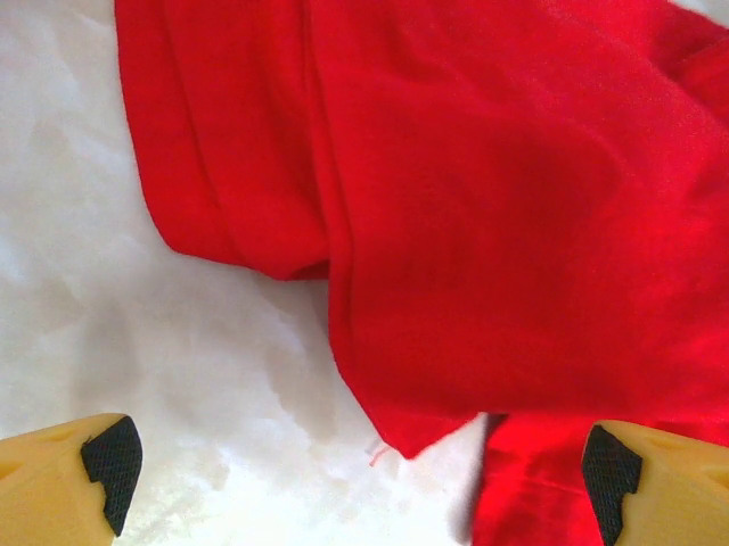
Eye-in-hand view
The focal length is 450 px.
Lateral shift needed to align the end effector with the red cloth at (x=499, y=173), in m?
Right 0.035 metres.
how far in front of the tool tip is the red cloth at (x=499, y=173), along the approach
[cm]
~4.4 centimetres.
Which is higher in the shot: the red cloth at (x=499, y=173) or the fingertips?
The red cloth at (x=499, y=173).
